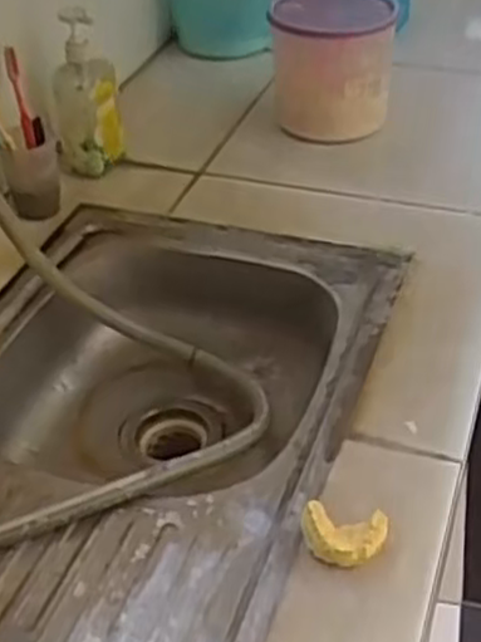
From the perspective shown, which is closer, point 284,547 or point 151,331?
point 284,547

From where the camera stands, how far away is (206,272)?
1.05 meters

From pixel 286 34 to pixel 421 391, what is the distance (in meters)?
0.51

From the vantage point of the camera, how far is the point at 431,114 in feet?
4.14

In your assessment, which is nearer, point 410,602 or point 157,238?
point 410,602

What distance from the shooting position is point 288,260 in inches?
39.85

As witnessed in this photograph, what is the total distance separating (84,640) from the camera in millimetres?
646

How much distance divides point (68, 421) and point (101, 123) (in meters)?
0.36

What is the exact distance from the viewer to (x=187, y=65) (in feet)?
4.86

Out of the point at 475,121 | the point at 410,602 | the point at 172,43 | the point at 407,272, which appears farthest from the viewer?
the point at 172,43

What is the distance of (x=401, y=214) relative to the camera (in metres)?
1.05

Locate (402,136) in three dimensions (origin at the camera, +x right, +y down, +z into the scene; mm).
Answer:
(224, -254, 1258)

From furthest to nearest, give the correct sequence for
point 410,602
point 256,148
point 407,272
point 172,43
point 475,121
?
point 172,43
point 475,121
point 256,148
point 407,272
point 410,602

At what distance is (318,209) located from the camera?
107.8 cm

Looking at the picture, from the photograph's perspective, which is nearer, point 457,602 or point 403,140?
point 403,140

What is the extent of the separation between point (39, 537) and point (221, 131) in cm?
79.4

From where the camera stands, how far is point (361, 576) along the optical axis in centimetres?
68.7

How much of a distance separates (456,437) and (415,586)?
14.9 centimetres

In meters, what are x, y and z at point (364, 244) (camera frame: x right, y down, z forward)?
(0.139, -0.085, 1.015)

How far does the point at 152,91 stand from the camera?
1.33m

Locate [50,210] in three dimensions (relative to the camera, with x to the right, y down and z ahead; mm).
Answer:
(-224, -130, 1095)

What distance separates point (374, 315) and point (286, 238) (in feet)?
0.59

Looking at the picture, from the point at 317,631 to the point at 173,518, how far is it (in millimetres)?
155
